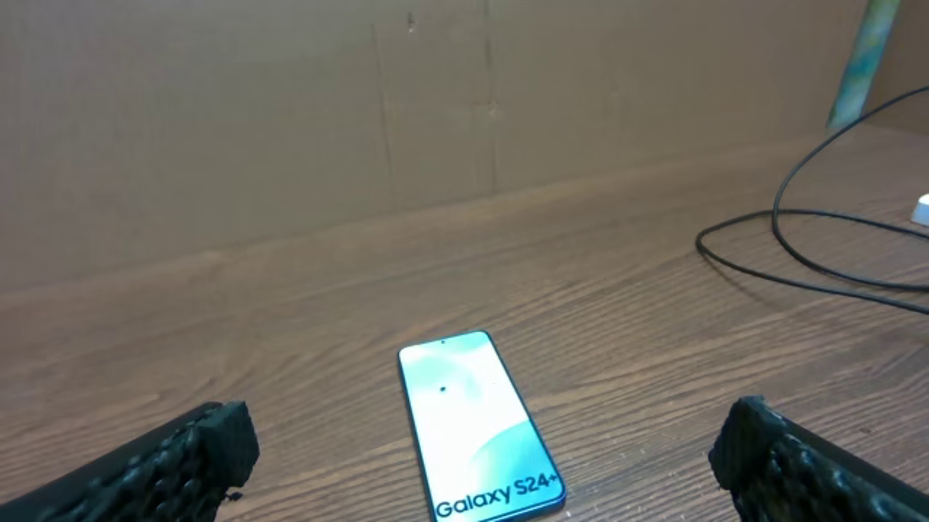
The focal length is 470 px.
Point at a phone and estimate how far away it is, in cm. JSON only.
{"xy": [491, 477], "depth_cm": 26.9}
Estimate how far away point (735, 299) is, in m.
0.416
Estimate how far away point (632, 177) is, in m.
0.696
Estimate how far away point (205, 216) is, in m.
0.556
